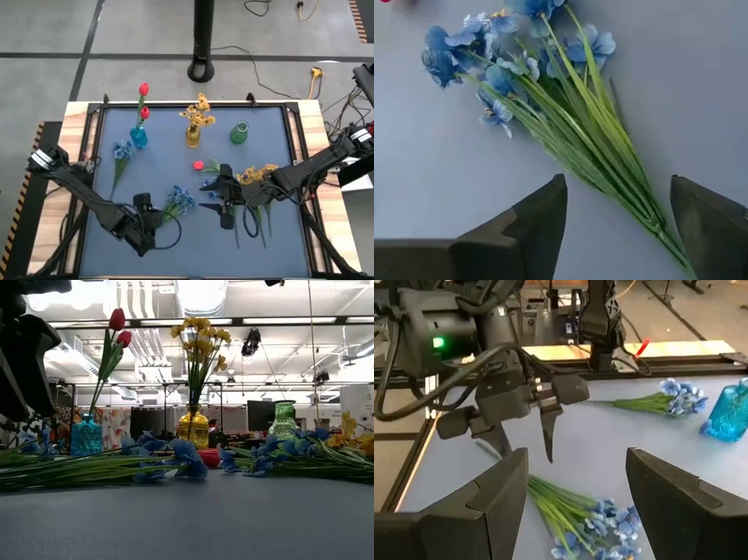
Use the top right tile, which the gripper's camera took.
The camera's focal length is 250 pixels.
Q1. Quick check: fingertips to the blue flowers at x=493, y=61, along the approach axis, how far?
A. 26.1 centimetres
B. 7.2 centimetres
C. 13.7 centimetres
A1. B.

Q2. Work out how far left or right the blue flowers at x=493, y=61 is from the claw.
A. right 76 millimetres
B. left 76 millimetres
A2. B.

